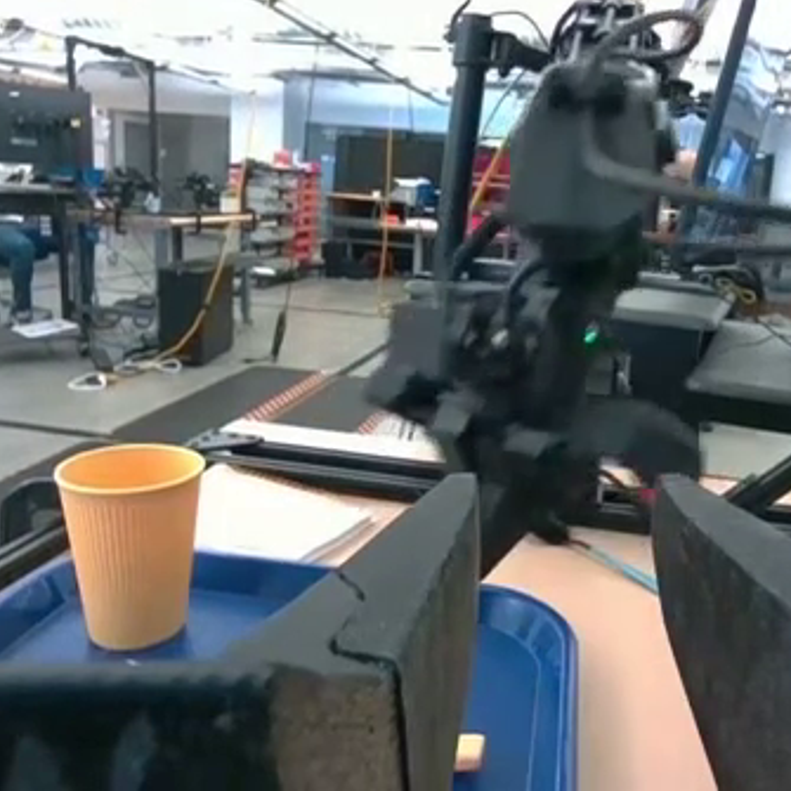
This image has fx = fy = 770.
**Question:** You're looking through the wrist camera. How would you move to aim straight at the cup?
**Answer:** left by 23.5 cm, down by 20.3 cm

**Question:** how far ahead of the gripper tips is the tray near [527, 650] along its axis
**Answer:** 33.1 cm

**Question:** gripper pushed 64 cm where it points... still short of the cup?
**Answer:** no

**Question:** Would you say the end effector should go up or down, in its camera view, to point directly at the tray?
**Answer:** down

